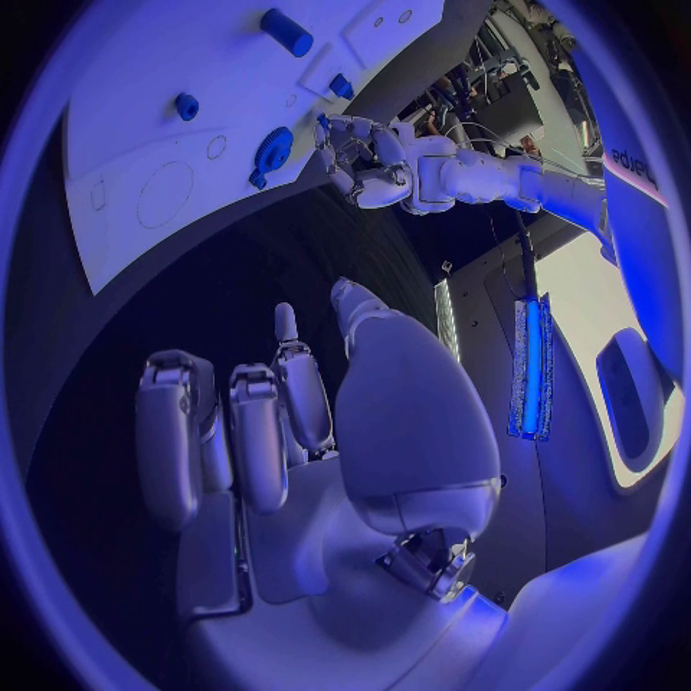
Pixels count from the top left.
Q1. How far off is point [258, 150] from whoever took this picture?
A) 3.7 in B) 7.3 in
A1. B

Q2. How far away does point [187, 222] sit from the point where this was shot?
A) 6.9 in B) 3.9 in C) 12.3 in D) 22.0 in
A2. A

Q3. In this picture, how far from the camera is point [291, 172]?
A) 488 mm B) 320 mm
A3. B

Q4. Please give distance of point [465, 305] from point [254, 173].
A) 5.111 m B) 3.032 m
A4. B

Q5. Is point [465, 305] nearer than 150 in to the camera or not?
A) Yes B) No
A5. A

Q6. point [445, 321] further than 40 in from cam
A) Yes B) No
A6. A

